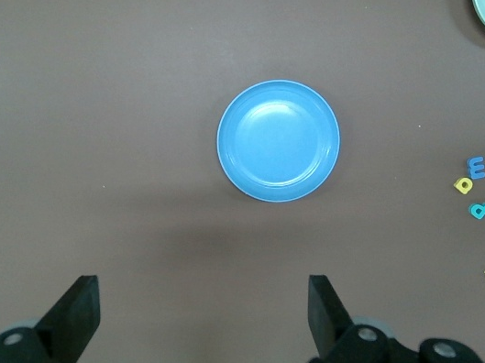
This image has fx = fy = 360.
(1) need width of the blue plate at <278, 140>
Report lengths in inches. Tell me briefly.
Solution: Looks like 7.7 inches.
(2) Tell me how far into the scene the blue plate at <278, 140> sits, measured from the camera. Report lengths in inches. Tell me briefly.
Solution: Approximately 23.1 inches.
